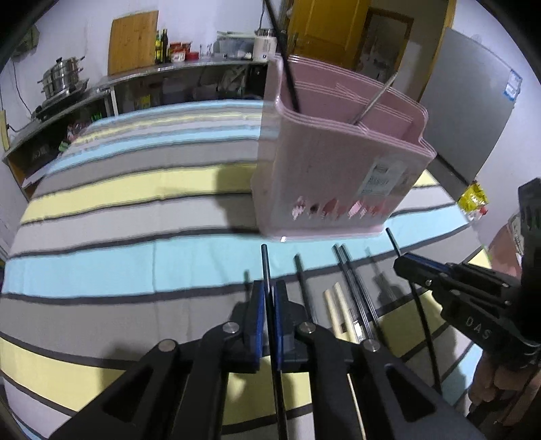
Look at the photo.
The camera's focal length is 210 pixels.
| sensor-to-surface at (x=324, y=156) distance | 12 cm |
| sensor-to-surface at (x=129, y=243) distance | 15 cm |
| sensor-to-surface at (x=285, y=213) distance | 17 cm |
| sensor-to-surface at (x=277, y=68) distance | 10 cm |
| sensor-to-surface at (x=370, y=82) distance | 15 cm |
